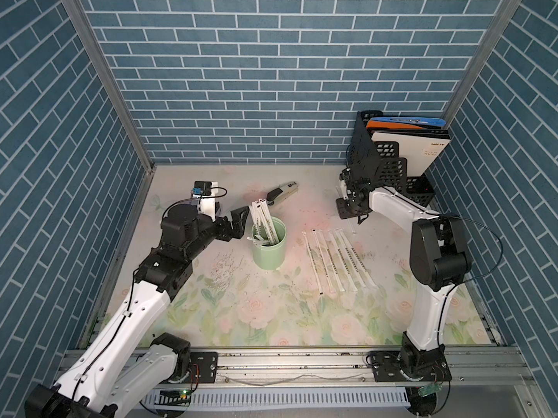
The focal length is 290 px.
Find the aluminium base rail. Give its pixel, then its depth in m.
(469, 366), 0.773 m
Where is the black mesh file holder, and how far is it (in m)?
(367, 157), 0.971 m
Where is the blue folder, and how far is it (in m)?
(425, 123), 0.969 m
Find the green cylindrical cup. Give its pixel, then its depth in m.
(271, 256), 0.874 m
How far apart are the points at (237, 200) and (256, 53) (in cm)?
52.4
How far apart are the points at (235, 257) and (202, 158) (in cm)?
50.4
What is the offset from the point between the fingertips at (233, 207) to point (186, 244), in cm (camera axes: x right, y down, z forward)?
-6.6, 5.9, -19.2
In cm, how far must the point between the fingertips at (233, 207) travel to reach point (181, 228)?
22.5
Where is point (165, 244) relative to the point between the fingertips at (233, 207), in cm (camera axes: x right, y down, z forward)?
-10.5, 5.9, -19.3
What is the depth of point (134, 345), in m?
0.465
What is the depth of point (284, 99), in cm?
103.2
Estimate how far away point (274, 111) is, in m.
1.070
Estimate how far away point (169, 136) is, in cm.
115.9
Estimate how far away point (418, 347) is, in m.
0.648
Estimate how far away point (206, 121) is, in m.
1.107
